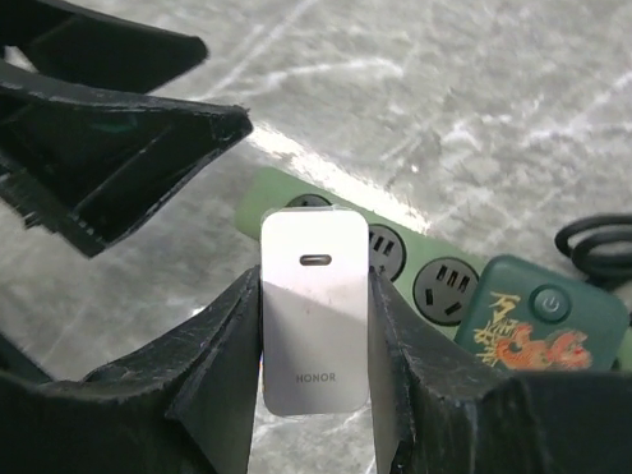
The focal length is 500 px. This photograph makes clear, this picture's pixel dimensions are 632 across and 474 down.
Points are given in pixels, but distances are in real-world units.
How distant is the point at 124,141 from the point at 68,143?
0.065 feet

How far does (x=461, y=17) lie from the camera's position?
0.333 m

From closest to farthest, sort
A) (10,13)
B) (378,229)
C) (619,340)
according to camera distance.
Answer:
(619,340) → (10,13) → (378,229)

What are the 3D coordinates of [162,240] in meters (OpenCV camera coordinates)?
(-0.108, 0.002, 0.357)

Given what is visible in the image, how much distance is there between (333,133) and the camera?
341mm

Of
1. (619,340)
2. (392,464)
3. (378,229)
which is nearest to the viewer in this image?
(392,464)

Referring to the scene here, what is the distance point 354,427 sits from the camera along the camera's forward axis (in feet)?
1.004

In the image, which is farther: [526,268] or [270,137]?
[270,137]

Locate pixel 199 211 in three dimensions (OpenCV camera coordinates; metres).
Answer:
(-0.081, -0.018, 0.354)

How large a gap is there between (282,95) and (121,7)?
0.165 metres

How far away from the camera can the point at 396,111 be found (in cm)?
33.3

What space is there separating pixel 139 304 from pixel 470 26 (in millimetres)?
296

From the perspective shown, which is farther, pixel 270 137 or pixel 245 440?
pixel 270 137

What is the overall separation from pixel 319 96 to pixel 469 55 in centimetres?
10.4

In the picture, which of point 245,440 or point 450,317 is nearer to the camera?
point 245,440

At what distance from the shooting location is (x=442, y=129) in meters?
0.324

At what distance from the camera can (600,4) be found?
1.025 feet

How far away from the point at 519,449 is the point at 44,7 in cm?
26.6

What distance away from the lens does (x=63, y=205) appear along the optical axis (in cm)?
18.5

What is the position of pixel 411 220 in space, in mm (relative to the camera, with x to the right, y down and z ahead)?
(61, -11, 318)

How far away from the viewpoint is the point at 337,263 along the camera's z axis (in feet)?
0.435

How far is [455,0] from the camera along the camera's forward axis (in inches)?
13.24

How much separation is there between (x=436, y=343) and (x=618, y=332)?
0.133 meters
